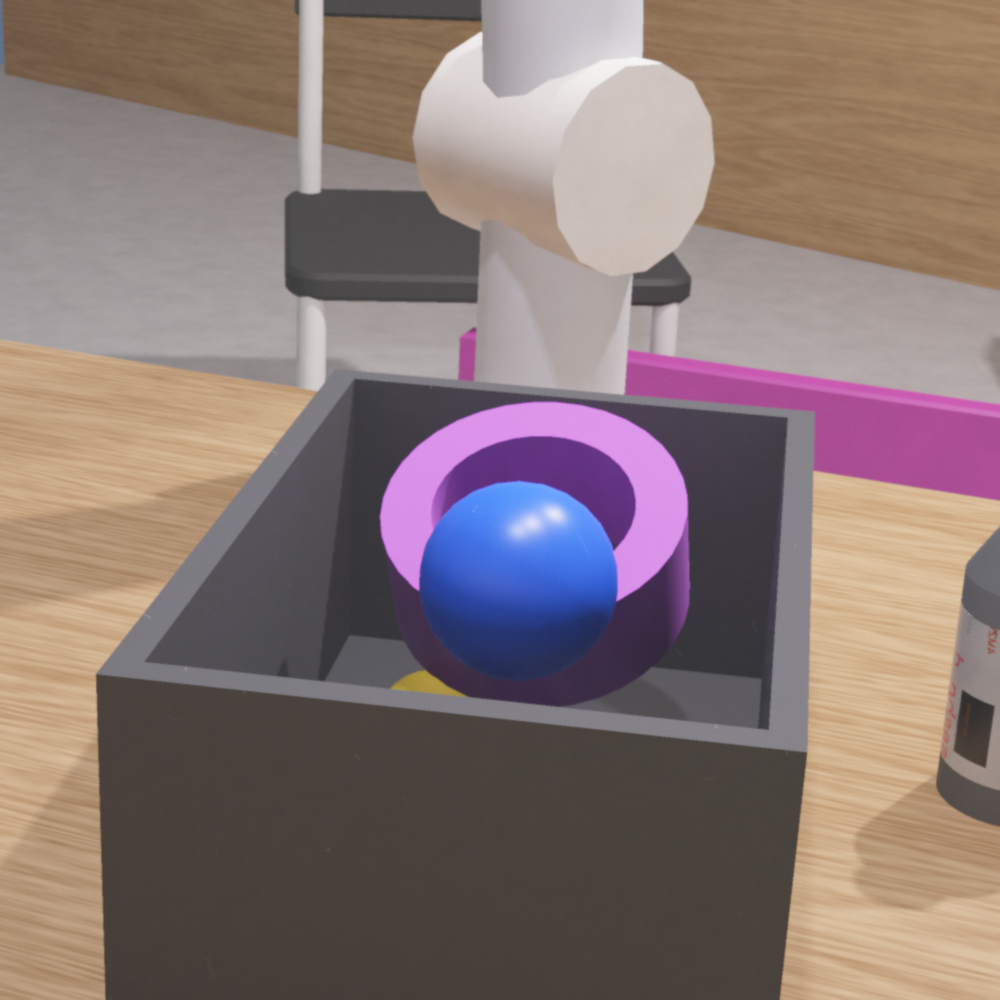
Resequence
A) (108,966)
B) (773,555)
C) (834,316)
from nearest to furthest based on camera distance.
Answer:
(108,966), (773,555), (834,316)

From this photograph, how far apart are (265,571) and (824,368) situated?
2.841 meters

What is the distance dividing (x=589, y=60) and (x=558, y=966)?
51.1 centimetres

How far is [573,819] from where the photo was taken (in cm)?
56.6

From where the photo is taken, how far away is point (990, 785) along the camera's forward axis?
753 millimetres

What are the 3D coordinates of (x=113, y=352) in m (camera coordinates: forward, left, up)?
(3.376, 0.644, 0.246)

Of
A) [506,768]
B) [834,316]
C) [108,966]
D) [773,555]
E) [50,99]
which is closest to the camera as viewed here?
[506,768]

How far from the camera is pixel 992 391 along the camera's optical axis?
3393 millimetres

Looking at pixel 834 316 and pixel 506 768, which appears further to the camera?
pixel 834 316

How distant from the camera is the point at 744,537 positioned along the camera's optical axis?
83.8cm

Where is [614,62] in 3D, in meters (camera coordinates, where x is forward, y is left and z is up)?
(0.960, -0.054, 0.207)

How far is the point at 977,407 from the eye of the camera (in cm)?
201.1

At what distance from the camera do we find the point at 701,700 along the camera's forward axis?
83.7cm

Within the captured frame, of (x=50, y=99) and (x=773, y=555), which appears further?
(x=50, y=99)

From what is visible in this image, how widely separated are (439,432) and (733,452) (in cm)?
12.7

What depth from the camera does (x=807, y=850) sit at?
73.4cm

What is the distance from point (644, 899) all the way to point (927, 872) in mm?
190

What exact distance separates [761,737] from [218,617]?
0.641 ft

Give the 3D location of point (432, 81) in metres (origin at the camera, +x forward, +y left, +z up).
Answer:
(1.021, 0.034, 0.211)

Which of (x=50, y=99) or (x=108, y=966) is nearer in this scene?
(x=108, y=966)

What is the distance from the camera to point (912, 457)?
204.1 centimetres

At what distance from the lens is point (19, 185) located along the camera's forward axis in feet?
14.789

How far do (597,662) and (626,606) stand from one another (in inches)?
1.02
